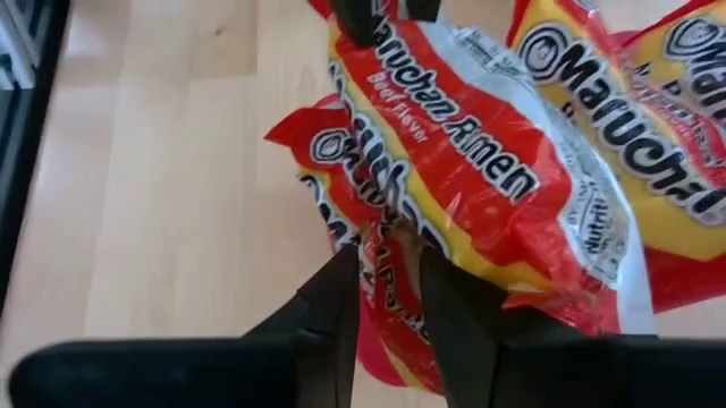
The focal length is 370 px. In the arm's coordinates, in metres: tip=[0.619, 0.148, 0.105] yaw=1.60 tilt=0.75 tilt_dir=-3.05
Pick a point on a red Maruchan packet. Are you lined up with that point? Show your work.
Red Maruchan packet: pixel (651, 135)
Going straight down, the gripper lands at: (398, 268)
Offset right in the picture ≈ 0.088 m
Offset up in the picture ≈ 0.045 m
Picture right, in the arm's axes = (cos(yaw), sin(yaw)) = (cos(1.60), sin(1.60)) = (-0.029, 1.000)
Picture up, in the arm's axes = (-sin(yaw), cos(yaw)) = (-1.000, -0.029)
Move = offset right × picture right + offset up × picture up = 0.088 × (-0.029, 1.000) + 0.045 × (-1.000, -0.029) = (-0.048, 0.087) m
Target = tip + move = (0.619, 0.148) + (-0.048, 0.087) = (0.571, 0.235) m
Distance to move = √((-0.048)² + 0.087²) = 0.099 m
Lined up (within 0.02 m)? 0.099 ≥ 0.02, so no
